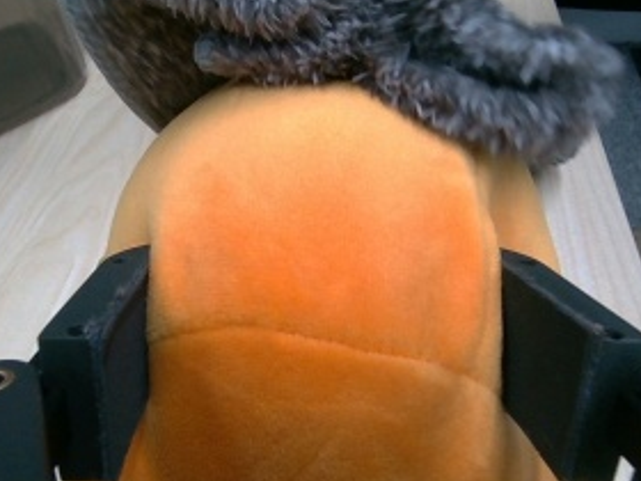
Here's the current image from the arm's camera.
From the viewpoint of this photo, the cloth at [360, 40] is 104 mm away.
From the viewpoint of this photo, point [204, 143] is 85 mm away.
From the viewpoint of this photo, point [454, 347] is 76 mm away.
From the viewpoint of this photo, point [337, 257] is 78 mm away.
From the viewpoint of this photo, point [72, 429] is 61 mm away.
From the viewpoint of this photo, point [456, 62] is 104 mm away.
